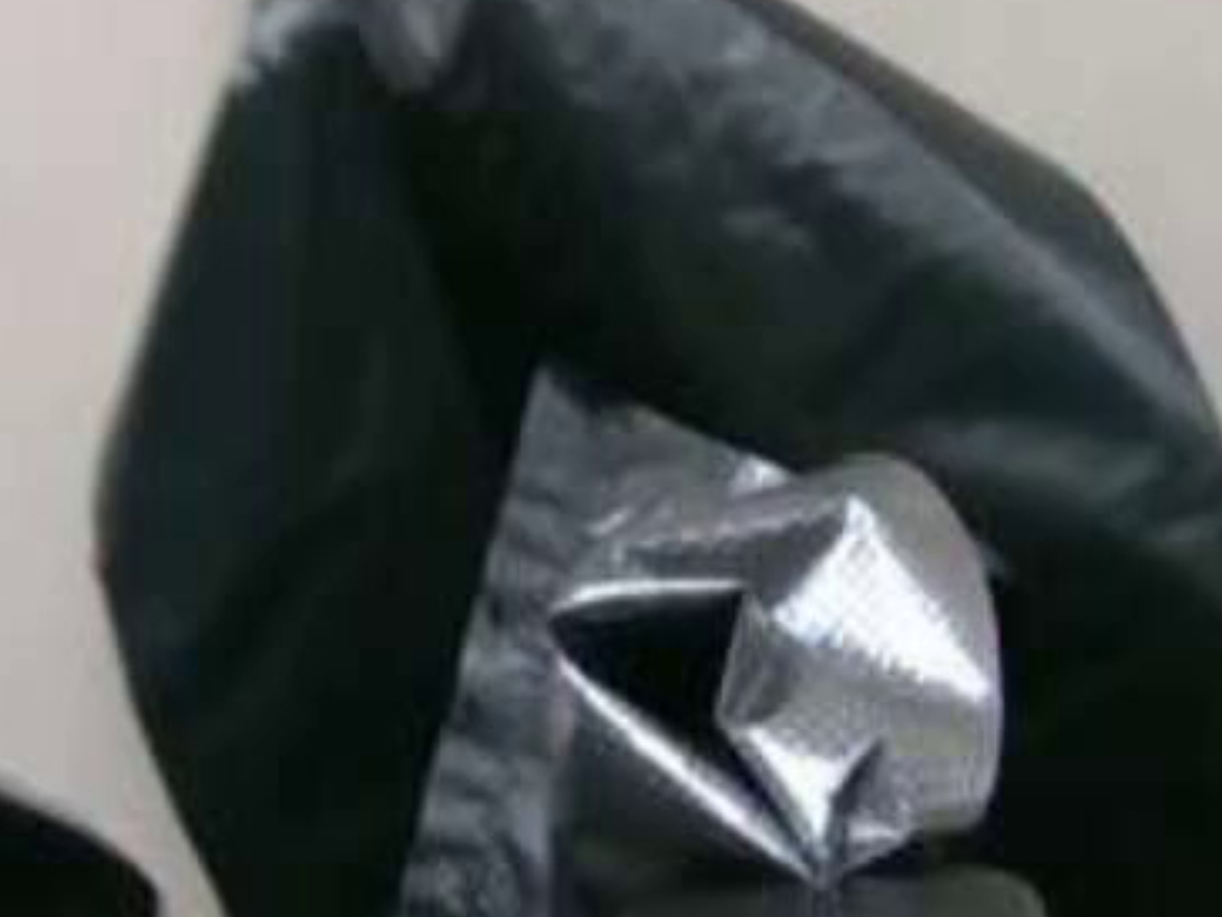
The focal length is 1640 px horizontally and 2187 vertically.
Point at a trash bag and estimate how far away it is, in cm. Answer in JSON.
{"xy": [532, 149], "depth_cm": 40.8}
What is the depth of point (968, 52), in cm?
42.5
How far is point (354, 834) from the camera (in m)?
0.46
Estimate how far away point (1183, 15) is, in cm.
41.1
